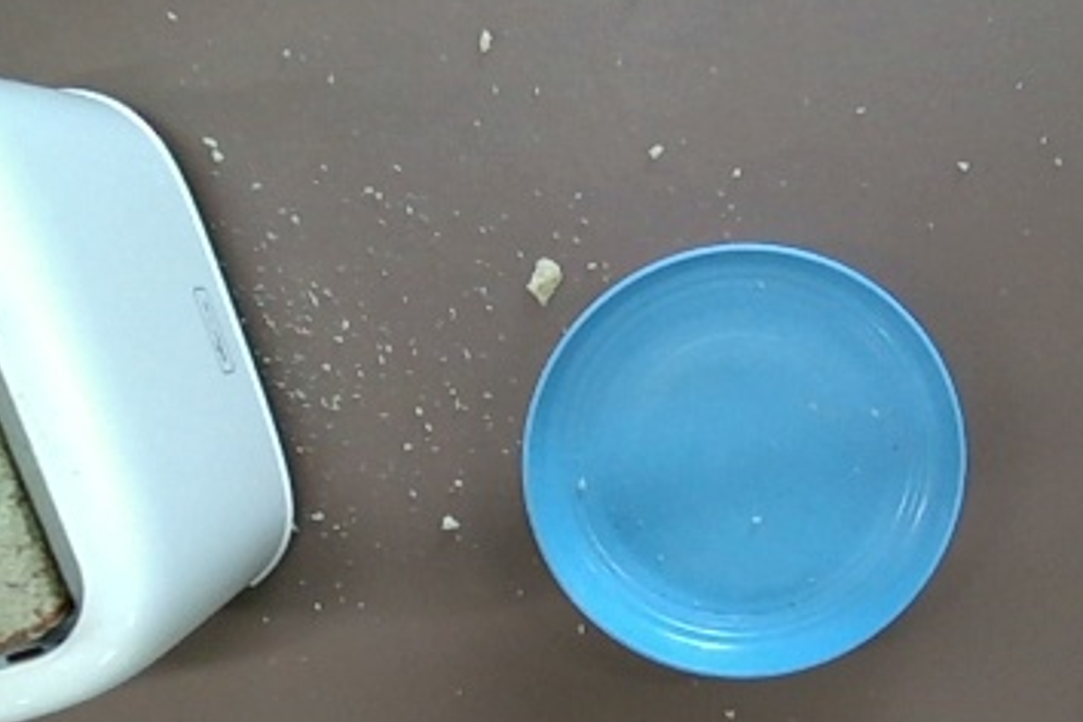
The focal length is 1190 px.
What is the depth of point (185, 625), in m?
0.44
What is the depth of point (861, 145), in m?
0.53
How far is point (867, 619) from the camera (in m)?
0.55
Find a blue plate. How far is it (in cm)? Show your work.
Location: (748, 454)
Endpoints: (588, 616), (898, 307)
Size in the image = √((898 - 588)² + (616 - 307)²) = 438 px
Actual size ≈ 19.6 cm
Depth = focal length · actual size / size in the image = 1190 · 19.6 / 438 = 53.3 cm
